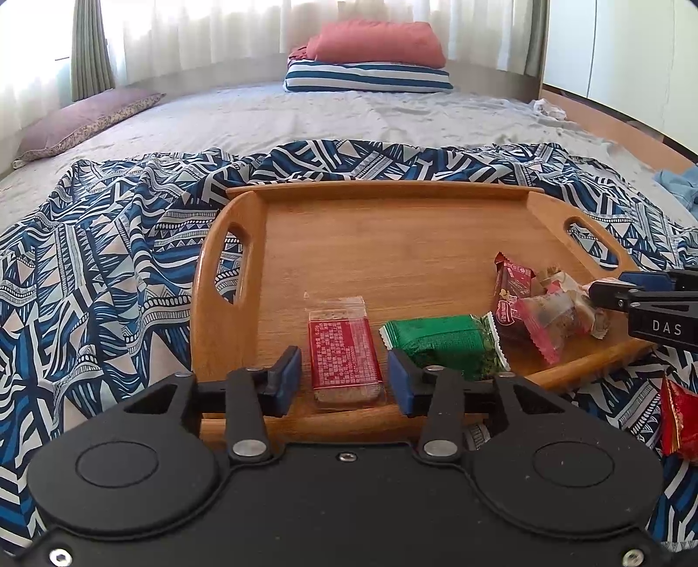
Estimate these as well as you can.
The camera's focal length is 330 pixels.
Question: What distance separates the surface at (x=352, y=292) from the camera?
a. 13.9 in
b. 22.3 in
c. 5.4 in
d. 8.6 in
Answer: d. 8.6 in

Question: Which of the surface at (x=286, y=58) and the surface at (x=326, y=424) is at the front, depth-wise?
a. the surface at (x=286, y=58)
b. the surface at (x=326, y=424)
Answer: b. the surface at (x=326, y=424)

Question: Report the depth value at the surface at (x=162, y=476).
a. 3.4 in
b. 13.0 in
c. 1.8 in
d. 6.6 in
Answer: c. 1.8 in

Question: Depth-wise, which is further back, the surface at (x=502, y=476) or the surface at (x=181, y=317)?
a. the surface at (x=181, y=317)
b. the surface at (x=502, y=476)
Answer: a. the surface at (x=181, y=317)

